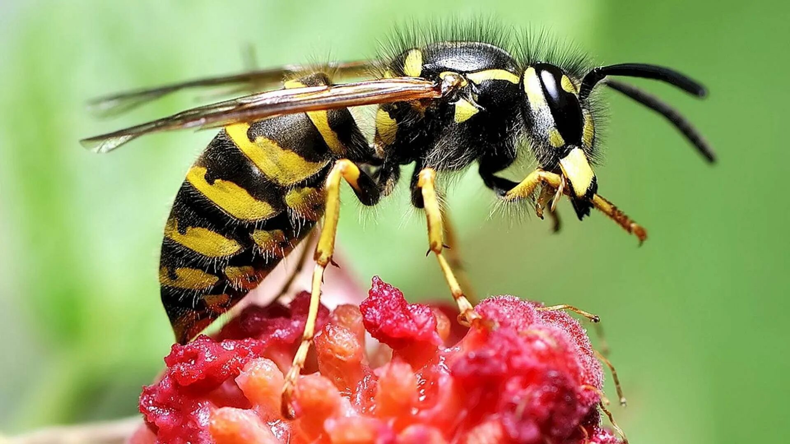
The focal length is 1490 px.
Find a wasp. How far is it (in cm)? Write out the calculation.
Location: (328, 149)
Endpoints: (172, 211), (698, 83)
Size in pixels = √((698 - 172)² + (211 - 83)²) = 541 px
Real size ≈ 1.5 cm
Distance from the camera = focal length · real size / size in pixels = 1490 · 1.5 / 541 = 4.1 cm
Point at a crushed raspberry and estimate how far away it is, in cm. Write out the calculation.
Location: (385, 376)
Endpoints: (144, 392), (598, 372)
Size in pixels = √((598 - 144)² + (392 - 372)²) = 454 px
Real size ≈ 1.1 cm
Distance from the camera = focal length · real size / size in pixels = 1490 · 1.1 / 454 = 3.6 cm
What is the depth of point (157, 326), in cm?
5.6
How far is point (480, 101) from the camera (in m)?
0.043
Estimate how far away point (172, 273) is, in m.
0.043
